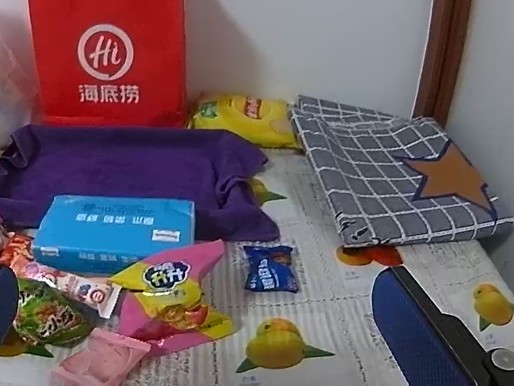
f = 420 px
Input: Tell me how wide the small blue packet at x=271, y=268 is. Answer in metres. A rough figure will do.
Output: Just about 0.05 metres.
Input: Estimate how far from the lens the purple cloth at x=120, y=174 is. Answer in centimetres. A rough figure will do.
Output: It's roughly 58 centimetres from the lens.
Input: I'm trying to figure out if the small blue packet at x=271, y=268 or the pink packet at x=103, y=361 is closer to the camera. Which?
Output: The nearer one is the pink packet.
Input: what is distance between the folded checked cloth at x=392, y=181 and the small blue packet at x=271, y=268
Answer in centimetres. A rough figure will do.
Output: About 25 centimetres apart.
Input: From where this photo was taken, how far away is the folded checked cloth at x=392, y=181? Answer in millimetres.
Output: Around 535 millimetres.
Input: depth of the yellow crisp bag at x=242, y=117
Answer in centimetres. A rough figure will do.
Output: It's roughly 66 centimetres from the lens.
